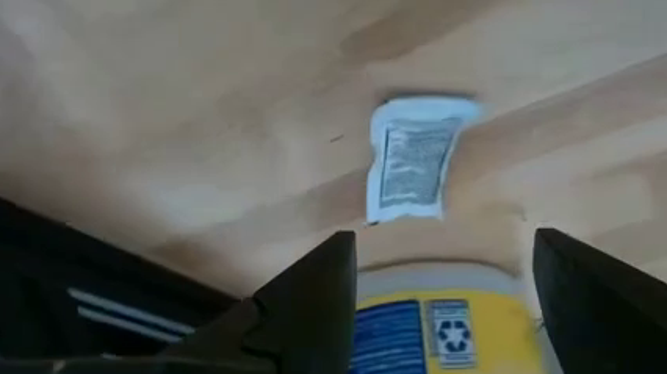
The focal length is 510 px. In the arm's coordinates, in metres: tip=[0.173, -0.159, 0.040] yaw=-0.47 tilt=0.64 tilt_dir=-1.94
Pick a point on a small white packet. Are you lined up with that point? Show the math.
Small white packet: pixel (417, 122)
Spot straight below the gripper: (421, 90)
Offset right in the picture ~ -0.001 m
Offset up in the picture ~ -0.014 m
Picture right, in the arm's axes = (cos(yaw), sin(yaw)) = (cos(-0.47), sin(-0.47)) = (0.892, -0.453)
Picture up, in the arm's axes = (-sin(yaw), cos(yaw)) = (0.453, 0.892)
Move = offset right * picture right + offset up * picture up = -0.001 * (0.892, -0.453) + (-0.014) * (0.453, 0.892) = (-0.007, -0.012) m
New position = tip + move = (0.173, -0.159) + (-0.007, -0.012) = (0.166, -0.171) m
Distance to move = sqrt((-0.007)**2 + (-0.012)**2) = 0.014 m
Lined up (within 0.02 m)? 0.014 < 0.02, so yes
